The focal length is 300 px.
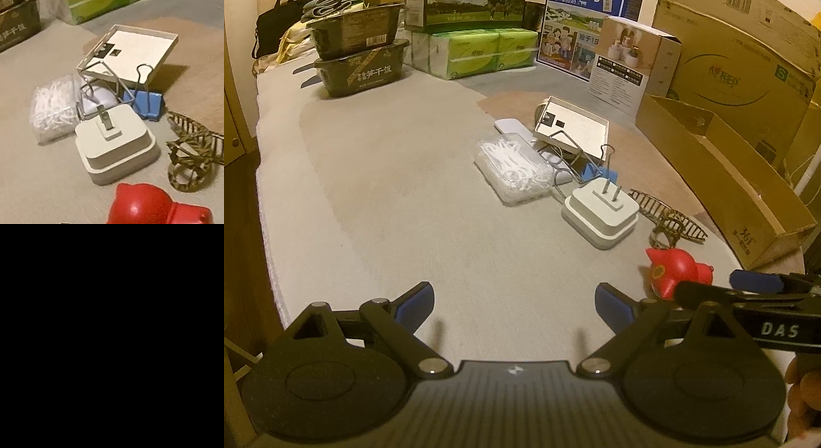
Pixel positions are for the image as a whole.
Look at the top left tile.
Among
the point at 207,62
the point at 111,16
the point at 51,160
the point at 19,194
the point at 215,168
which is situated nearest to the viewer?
the point at 215,168

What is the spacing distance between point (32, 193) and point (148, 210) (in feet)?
0.449

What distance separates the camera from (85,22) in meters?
0.631

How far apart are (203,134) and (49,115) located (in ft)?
0.539

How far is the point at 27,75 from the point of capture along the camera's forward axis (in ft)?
1.611

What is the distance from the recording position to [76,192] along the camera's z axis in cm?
25.4

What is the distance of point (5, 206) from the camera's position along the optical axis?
26.7 centimetres

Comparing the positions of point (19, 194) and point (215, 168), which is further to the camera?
point (19, 194)

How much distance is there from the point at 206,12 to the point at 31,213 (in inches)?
17.19

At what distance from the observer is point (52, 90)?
359 mm

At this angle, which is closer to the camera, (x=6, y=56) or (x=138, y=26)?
(x=138, y=26)

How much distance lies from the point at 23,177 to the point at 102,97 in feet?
0.384

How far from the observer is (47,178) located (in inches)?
10.98

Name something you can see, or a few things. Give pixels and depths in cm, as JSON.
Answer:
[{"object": "white charger", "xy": [116, 148], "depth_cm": 24.1}]

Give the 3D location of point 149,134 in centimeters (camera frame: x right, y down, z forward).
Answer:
(3.1, 1.9, 25.4)

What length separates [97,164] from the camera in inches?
9.58

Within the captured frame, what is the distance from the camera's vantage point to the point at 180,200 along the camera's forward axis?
215 mm

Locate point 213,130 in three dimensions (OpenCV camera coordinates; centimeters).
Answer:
(9.0, 1.6, 26.4)
